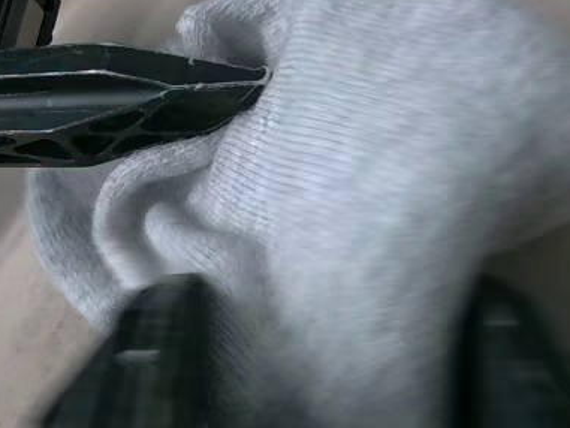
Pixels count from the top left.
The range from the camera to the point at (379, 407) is 7.2 cm.
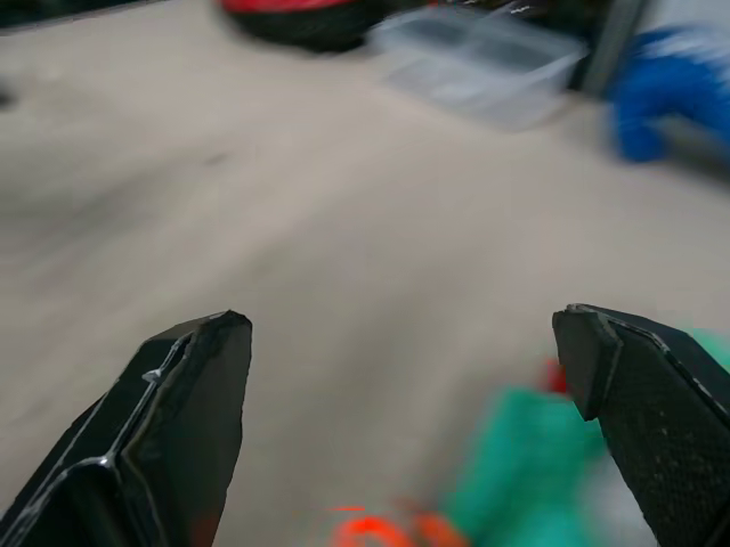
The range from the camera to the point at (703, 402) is 6.2 cm.
